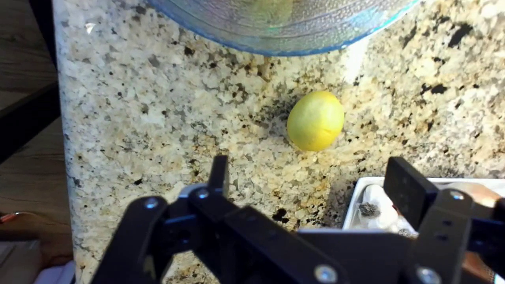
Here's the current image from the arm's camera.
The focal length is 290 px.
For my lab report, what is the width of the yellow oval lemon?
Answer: Around 0.057 metres.
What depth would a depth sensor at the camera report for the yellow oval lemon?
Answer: Around 0.301 metres.
